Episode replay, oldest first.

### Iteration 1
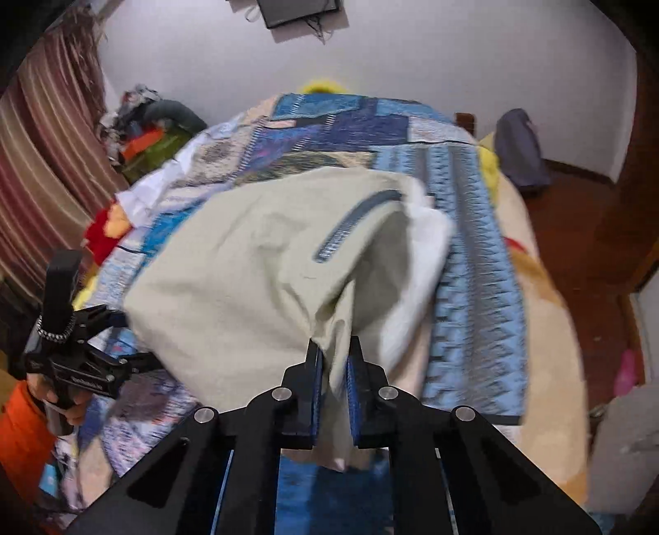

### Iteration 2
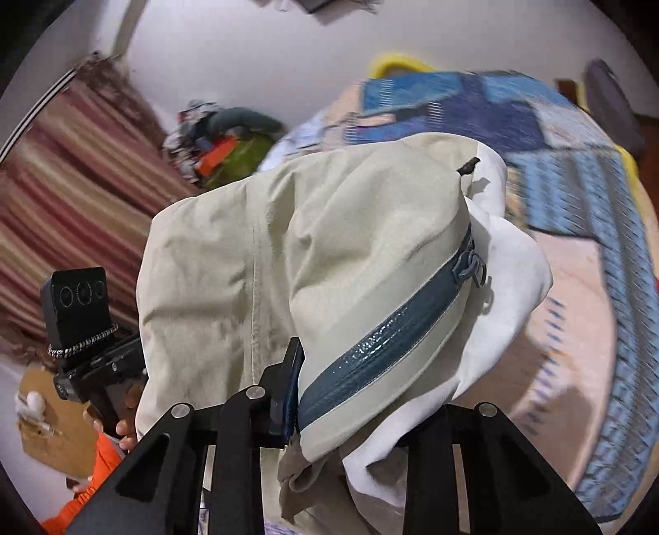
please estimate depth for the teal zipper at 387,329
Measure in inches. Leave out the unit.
2.5

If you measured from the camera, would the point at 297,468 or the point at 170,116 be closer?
point at 297,468

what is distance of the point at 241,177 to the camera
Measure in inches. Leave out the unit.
56.5

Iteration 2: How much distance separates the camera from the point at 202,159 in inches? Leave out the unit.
50.3

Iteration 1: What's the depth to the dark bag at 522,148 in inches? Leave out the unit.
34.5

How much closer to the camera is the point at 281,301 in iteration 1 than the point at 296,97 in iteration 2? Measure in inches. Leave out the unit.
43.7

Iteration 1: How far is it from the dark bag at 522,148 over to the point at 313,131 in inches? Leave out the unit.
42.9

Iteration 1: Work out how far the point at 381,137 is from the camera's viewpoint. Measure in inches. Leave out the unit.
16.0

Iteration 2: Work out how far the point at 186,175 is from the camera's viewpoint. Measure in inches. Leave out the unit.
61.0

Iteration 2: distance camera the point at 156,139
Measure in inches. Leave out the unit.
56.7

